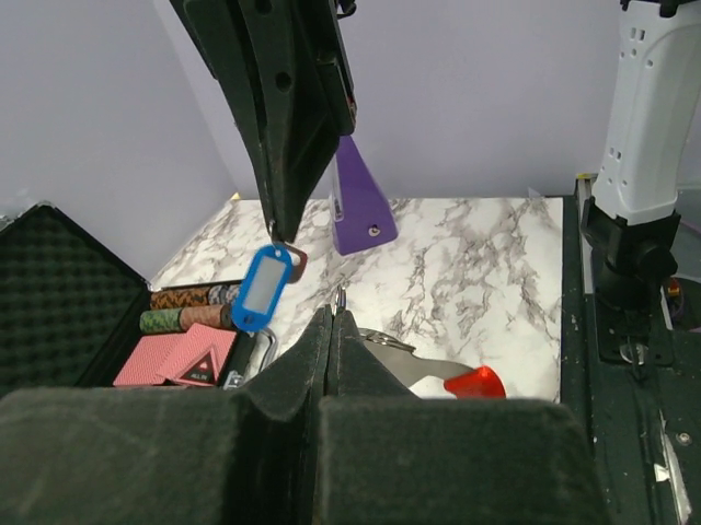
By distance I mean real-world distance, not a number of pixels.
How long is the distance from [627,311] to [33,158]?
32.72 inches

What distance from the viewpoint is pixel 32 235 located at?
60.0 cm

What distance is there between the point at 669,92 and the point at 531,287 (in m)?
0.293

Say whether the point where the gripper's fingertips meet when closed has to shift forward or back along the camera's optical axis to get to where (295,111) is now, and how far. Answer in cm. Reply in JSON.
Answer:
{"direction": "forward", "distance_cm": 7.5}

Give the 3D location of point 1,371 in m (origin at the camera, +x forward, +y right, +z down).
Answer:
(0.518, -0.430, 0.127)

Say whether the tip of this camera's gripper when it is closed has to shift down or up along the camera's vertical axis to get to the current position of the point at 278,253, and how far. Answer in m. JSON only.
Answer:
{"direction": "up", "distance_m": 0.026}

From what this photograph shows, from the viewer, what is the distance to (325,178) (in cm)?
92.6

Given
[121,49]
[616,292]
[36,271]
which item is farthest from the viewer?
[121,49]

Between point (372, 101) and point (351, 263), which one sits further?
point (372, 101)

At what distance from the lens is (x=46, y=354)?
22.23 inches

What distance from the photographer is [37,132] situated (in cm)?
62.4

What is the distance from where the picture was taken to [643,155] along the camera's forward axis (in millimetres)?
385

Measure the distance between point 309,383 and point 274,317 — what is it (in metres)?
0.585

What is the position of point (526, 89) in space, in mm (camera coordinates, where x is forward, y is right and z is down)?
(688, 279, -289)

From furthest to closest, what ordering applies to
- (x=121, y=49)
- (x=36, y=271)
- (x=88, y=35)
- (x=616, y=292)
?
(x=121, y=49), (x=88, y=35), (x=36, y=271), (x=616, y=292)

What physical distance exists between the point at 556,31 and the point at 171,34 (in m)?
0.692

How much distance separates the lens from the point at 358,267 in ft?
2.318

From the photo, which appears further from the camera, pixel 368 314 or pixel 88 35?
pixel 88 35

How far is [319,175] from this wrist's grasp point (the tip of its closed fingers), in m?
0.130

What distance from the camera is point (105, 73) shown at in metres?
0.714

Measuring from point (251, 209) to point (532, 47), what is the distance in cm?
62.0

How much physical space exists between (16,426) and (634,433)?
50.7 cm

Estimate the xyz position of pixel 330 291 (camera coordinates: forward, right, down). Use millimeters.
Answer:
(676, -36, 37)

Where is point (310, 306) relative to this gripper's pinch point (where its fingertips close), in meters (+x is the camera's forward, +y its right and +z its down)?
(0.509, -0.059, 0.041)

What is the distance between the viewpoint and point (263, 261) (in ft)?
0.739

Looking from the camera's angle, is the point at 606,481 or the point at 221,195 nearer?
the point at 606,481

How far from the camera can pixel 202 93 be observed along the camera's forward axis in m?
0.895
